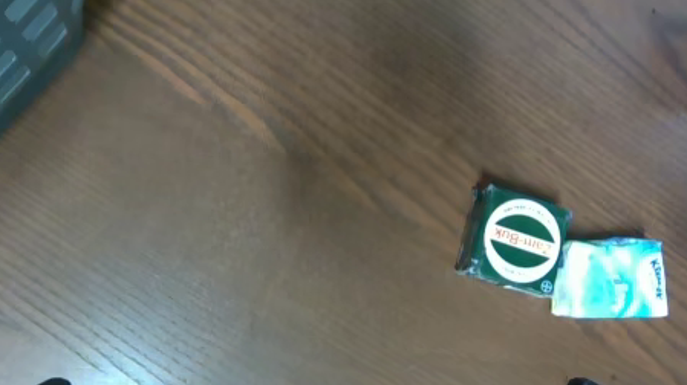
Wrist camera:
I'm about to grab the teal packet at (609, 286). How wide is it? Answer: 5 cm
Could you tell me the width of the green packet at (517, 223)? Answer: 6 cm
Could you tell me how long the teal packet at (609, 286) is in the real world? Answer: 8 cm
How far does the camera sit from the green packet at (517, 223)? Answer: 33 cm
